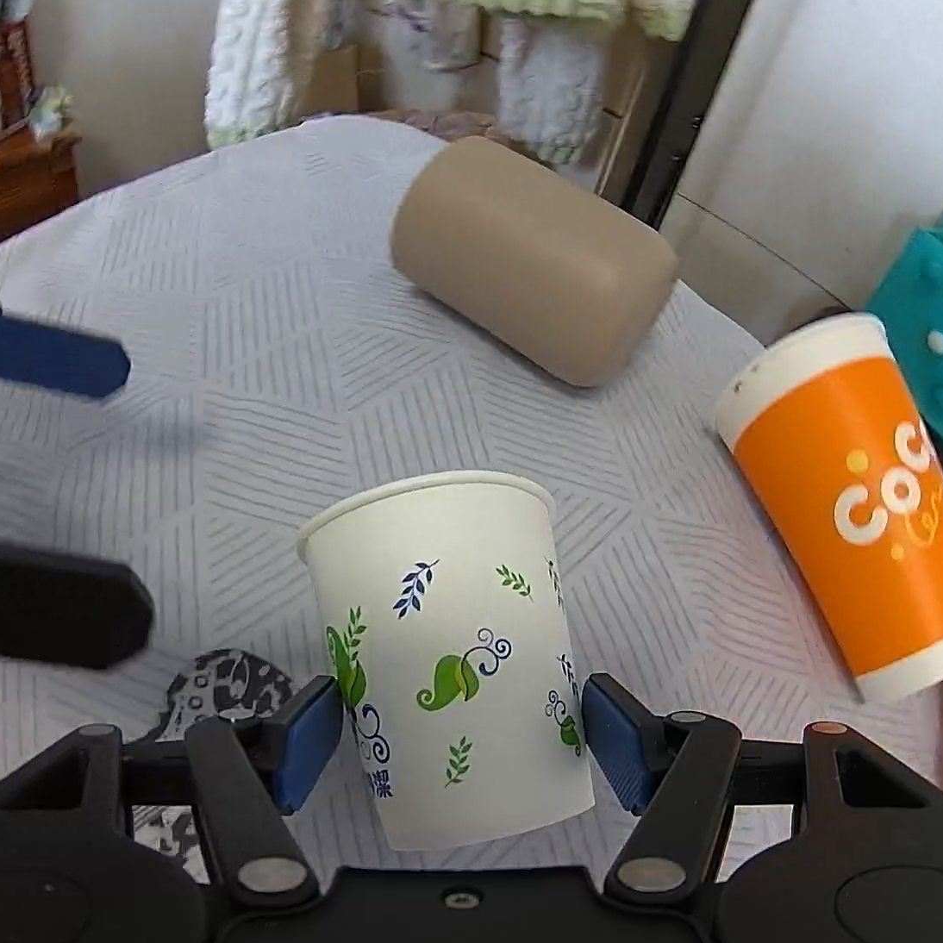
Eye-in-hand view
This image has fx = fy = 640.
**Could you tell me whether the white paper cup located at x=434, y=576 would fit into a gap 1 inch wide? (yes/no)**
no

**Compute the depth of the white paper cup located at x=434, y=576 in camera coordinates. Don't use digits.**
five inches

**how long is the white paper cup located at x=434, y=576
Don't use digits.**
three inches

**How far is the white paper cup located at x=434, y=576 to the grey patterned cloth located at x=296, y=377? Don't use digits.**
six inches

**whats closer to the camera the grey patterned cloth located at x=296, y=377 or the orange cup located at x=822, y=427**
the orange cup

